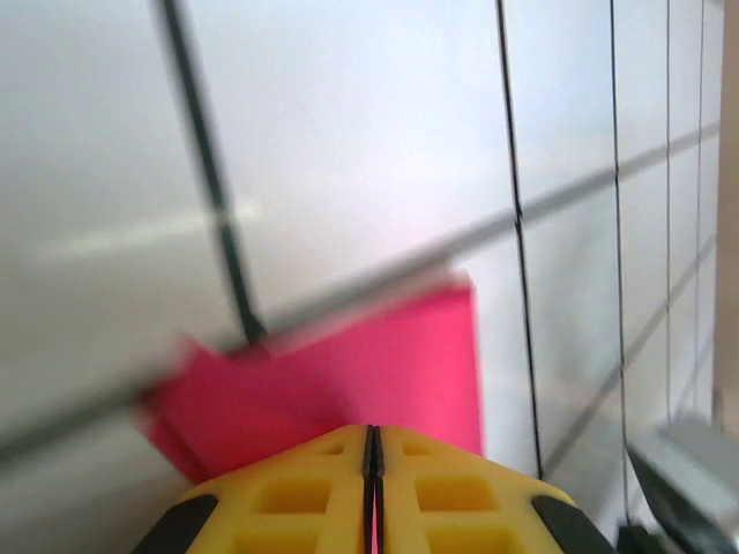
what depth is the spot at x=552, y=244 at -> 16.7 cm
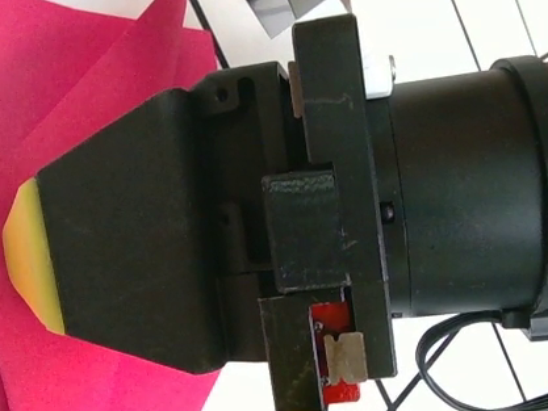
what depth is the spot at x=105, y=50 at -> 18.0 cm
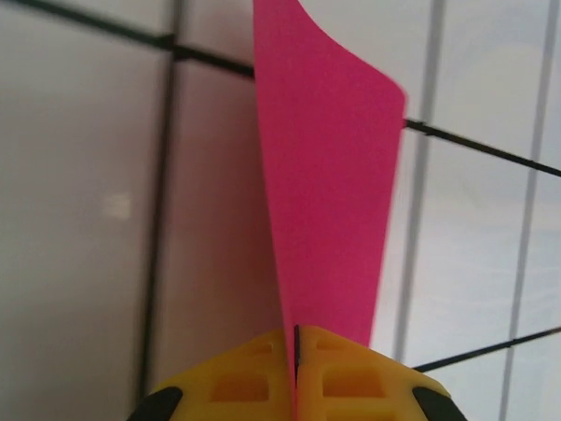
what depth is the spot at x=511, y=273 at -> 19.6 cm
